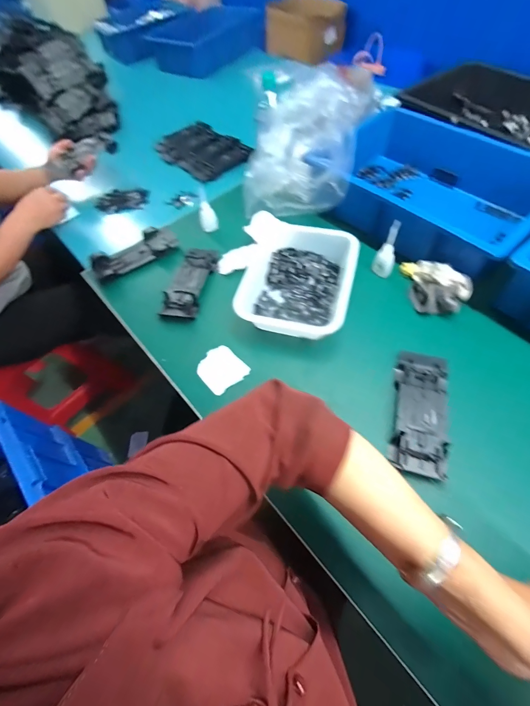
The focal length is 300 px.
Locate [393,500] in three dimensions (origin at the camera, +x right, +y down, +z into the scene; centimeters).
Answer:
(10.9, 12.5, 25.7)

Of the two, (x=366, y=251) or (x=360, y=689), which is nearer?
(x=366, y=251)

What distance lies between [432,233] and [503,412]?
1.115ft

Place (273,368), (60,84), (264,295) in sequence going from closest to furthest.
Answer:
(273,368) < (264,295) < (60,84)

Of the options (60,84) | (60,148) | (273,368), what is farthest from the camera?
(60,84)

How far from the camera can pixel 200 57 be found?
4.414 feet

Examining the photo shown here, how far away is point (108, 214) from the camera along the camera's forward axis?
0.82 meters

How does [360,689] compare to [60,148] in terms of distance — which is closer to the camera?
[60,148]

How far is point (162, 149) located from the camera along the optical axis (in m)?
0.93

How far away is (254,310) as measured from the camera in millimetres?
569

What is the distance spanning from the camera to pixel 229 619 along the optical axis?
8.55 inches

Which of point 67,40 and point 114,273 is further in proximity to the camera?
point 67,40

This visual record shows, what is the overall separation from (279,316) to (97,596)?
1.569 feet

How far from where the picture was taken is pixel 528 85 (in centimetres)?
78.9

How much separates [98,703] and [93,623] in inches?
1.12

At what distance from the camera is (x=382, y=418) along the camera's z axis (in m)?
0.46

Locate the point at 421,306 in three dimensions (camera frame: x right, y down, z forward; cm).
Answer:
(28.6, -8.5, 55.7)

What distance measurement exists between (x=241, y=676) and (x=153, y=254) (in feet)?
2.23

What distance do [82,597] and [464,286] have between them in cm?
62.4

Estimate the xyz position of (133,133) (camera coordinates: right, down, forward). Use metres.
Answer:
(-0.567, -0.954, 1.316)

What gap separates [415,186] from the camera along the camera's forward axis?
2.422 ft

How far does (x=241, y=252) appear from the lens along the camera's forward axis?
63.8 cm

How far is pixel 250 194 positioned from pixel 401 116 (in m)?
0.42
